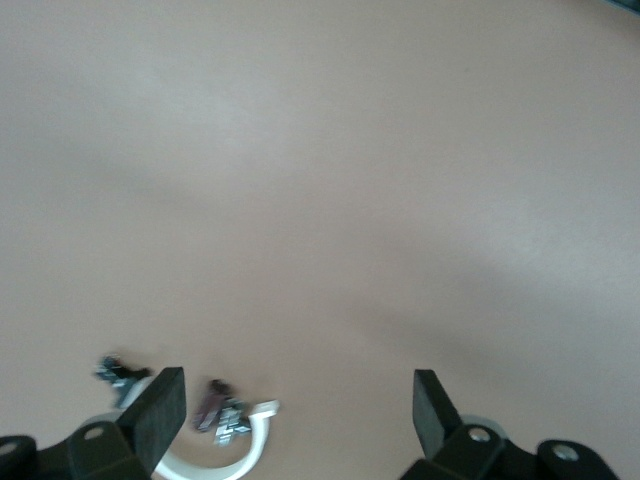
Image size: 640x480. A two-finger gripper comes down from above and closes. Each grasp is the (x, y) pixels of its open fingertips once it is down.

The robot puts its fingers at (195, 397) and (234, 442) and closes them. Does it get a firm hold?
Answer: Yes

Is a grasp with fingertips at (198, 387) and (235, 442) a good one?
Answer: Yes

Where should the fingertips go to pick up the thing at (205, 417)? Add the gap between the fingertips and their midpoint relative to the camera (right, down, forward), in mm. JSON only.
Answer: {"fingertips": [[201, 384], [240, 438]], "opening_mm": 90, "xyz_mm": [-131, 216, 497]}

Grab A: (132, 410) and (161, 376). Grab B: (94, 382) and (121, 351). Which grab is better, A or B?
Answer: B

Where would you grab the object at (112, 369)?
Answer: [[113, 395], [146, 365]]

